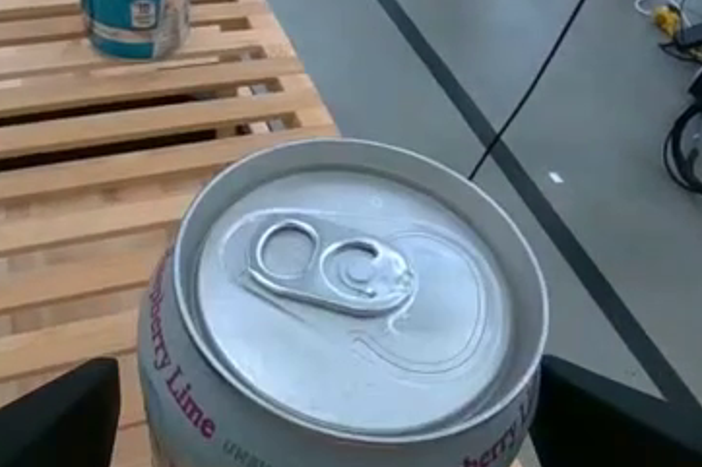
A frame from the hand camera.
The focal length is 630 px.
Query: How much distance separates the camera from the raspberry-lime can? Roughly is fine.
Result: 8 cm
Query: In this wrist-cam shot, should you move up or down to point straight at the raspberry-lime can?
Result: up
